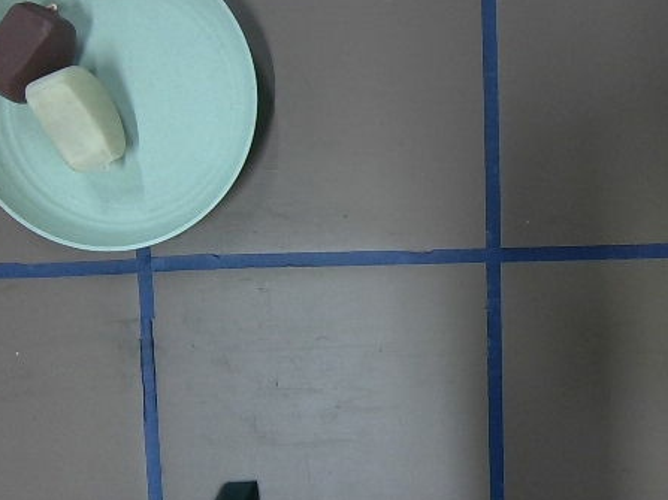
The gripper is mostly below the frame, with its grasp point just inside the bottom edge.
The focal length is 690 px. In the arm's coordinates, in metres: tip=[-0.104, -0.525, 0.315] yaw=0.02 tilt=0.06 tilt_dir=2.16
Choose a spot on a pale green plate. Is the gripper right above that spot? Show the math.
Pale green plate: pixel (159, 36)
Where the gripper would land: (446, 304)
Gap right in the image ≈ -0.192 m
Gap up in the image ≈ 0.184 m
Image right, in the arm's axes = (cos(yaw), sin(yaw)) = (cos(0.02), sin(0.02)) = (1.000, 0.020)
Image up, in the arm's axes = (-sin(yaw), cos(yaw)) = (-0.020, 1.000)
Move = gap right × image right + gap up × image up = -0.192 × (1.000, 0.020) + 0.184 × (-0.020, 1.000) = (-0.196, 0.180) m
Goal = tip + move = (-0.104, -0.525) + (-0.196, 0.180) = (-0.300, -0.345) m
Length of the move = √((-0.196)² + 0.180²) = 0.266 m
Lined up (within 0.02 m)? 0.266 ≥ 0.02, so no
